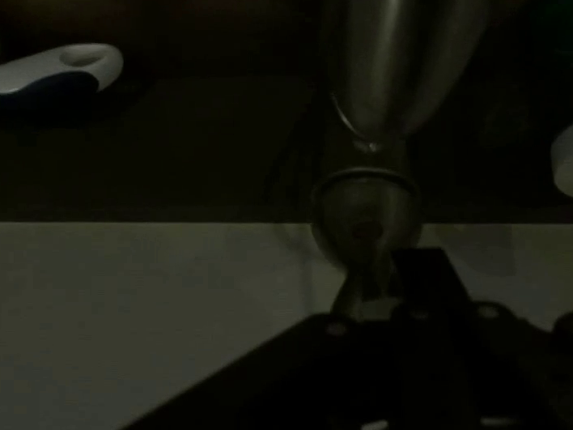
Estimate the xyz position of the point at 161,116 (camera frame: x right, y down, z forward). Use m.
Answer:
(-0.084, -0.067, 0.409)

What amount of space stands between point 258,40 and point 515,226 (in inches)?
7.78

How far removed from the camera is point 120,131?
40.9 cm

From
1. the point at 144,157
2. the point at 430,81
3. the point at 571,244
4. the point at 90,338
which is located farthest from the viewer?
the point at 144,157

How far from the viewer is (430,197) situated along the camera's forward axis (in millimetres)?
360

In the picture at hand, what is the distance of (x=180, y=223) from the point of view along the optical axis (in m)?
0.392

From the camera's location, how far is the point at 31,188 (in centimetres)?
40.7

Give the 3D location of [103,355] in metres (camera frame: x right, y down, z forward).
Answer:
(-0.112, 0.086, 0.366)

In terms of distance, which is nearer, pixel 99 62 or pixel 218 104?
pixel 99 62

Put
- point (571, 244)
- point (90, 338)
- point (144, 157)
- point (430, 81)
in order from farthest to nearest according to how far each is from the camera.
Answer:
point (144, 157) → point (90, 338) → point (571, 244) → point (430, 81)

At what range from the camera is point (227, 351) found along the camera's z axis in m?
0.356

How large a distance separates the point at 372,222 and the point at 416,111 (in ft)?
0.328

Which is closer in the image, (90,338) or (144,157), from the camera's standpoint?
(90,338)

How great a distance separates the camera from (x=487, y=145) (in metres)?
0.359

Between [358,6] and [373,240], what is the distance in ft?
0.438

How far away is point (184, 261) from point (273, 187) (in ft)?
0.242

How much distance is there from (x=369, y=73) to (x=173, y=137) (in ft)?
0.925

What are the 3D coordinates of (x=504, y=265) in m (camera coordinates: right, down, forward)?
(0.131, 0.030, 0.350)

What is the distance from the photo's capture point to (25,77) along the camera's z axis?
0.349 m

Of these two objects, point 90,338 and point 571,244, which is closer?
point 571,244

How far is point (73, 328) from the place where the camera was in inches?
14.80

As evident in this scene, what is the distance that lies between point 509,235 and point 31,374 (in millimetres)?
304

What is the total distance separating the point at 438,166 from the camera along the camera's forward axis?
36.2cm
